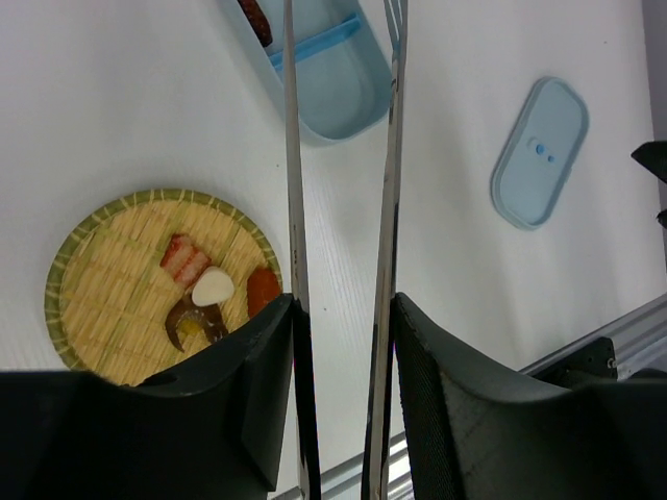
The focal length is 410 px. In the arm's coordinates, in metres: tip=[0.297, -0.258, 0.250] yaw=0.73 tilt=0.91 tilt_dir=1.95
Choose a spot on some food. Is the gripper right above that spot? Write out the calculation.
Food: pixel (263, 281)
Going straight down, the gripper lands at: (241, 263)
Gap right in the picture ~ 0.017 m
Gap up in the picture ~ -0.015 m
Picture right, in the arm's axes = (cos(yaw), sin(yaw)) = (cos(0.73), sin(0.73)) = (0.745, 0.667)
Picture up, in the arm's axes = (-sin(yaw), cos(yaw)) = (-0.667, 0.745)
Move = gap right * picture right + gap up * picture up = 0.017 * (0.745, 0.667) + (-0.015) * (-0.667, 0.745) = (0.023, 0.000) m
Goal = tip + move = (0.297, -0.258) + (0.023, 0.000) = (0.320, -0.258) m
Distance to move = sqrt(0.023**2 + 0.000**2) = 0.023 m
Lined up (within 0.02 m)? 0.023 >= 0.02, so no
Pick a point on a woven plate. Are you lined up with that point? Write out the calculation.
Woven plate: pixel (109, 297)
Going straight down, the gripper lands at: (241, 263)
Gap right in the picture ~ -0.102 m
Gap up in the picture ~ -0.024 m
Picture right, in the arm's axes = (cos(yaw), sin(yaw)) = (cos(0.73), sin(0.73)) = (0.745, 0.667)
Picture up, in the arm's axes = (-sin(yaw), cos(yaw)) = (-0.667, 0.745)
Move = gap right * picture right + gap up * picture up = -0.102 * (0.745, 0.667) + (-0.024) * (-0.667, 0.745) = (-0.060, -0.086) m
Goal = tip + move = (0.297, -0.258) + (-0.060, -0.086) = (0.237, -0.344) m
Distance to move = sqrt((-0.060)**2 + (-0.086)**2) = 0.105 m
Lined up (within 0.02 m)? 0.105 >= 0.02, so no
